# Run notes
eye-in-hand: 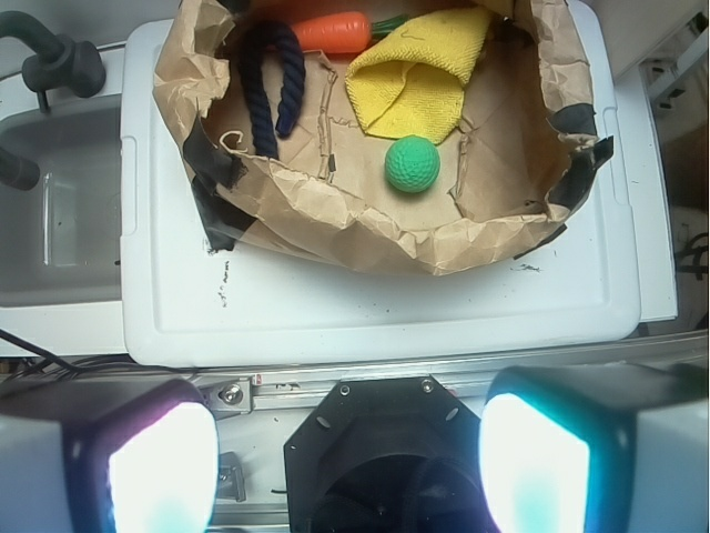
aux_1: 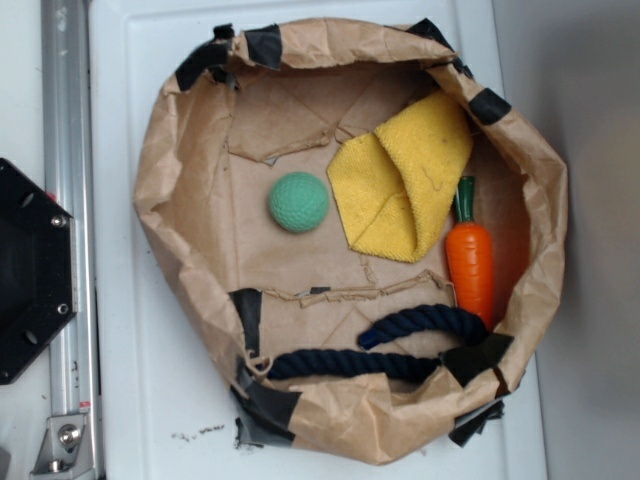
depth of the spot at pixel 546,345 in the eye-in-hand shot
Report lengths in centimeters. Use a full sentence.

The spot at pixel 546,345 in the eye-in-hand shot appears at a camera distance of 29.8 centimetres.

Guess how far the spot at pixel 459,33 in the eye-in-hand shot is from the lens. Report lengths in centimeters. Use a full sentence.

Measured from the camera, the spot at pixel 459,33 in the eye-in-hand shot is 27.1 centimetres away.

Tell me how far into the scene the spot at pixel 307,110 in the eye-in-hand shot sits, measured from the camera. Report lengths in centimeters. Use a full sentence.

The spot at pixel 307,110 in the eye-in-hand shot is at a depth of 29.9 centimetres.

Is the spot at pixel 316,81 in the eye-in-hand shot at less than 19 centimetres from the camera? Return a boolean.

False

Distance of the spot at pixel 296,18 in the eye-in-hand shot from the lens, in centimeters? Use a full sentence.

The estimated depth of the spot at pixel 296,18 in the eye-in-hand shot from the camera is 28.7 centimetres.

